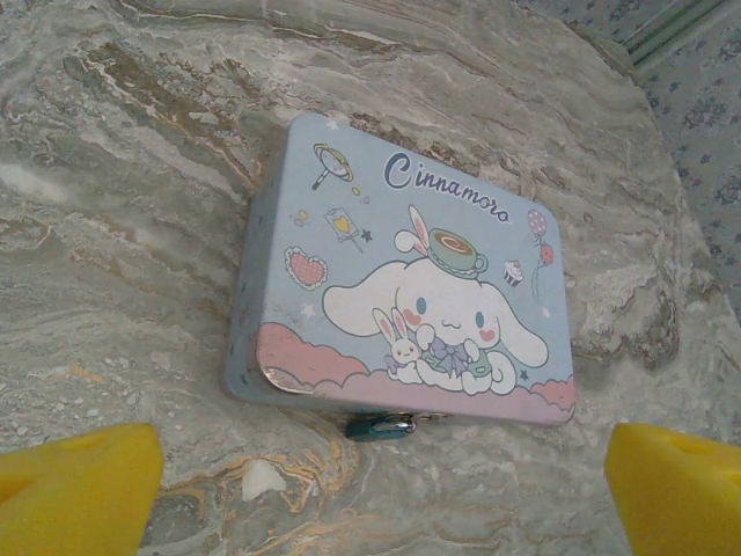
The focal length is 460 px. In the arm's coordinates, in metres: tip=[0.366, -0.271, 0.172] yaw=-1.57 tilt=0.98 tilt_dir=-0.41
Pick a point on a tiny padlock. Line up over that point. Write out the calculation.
Tiny padlock: pixel (381, 428)
Spot straight below the gripper: (218, 465)
Error right in the picture ≈ 0.069 m
Error up in the picture ≈ 0.018 m
Picture right, in the arm's axes = (cos(yaw), sin(yaw)) = (cos(-1.57), sin(-1.57)) = (0.001, -1.000)
Picture up, in the arm's axes = (-sin(yaw), cos(yaw)) = (1.000, 0.001)
Move = error right × picture right + error up × picture up = 0.069 × (0.001, -1.000) + 0.018 × (1.000, 0.001) = (0.018, -0.069) m
Goal = tip + move = (0.366, -0.271) + (0.018, -0.069) = (0.384, -0.340) m
Distance to move = √(0.018² + (-0.069)²) = 0.071 m
Already lined up (within 0.02 m)? 0.071 ≥ 0.02, so no
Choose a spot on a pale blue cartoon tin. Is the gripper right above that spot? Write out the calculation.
Pale blue cartoon tin: pixel (405, 278)
Spot straight below the gripper: (218, 465)
Error right in the picture ≈ 0.056 m
Error up in the picture ≈ 0.079 m
Picture right, in the arm's axes = (cos(yaw), sin(yaw)) = (cos(-1.57), sin(-1.57)) = (0.001, -1.000)
Picture up, in the arm's axes = (-sin(yaw), cos(yaw)) = (1.000, 0.001)
Move = error right × picture right + error up × picture up = 0.056 × (0.001, -1.000) + 0.079 × (1.000, 0.001) = (0.079, -0.056) m
Goal = tip + move = (0.366, -0.271) + (0.079, -0.056) = (0.445, -0.327) m
Distance to move = √(0.079² + (-0.056)²) = 0.097 m
Lined up (within 0.02 m)? 0.097 ≥ 0.02, so no
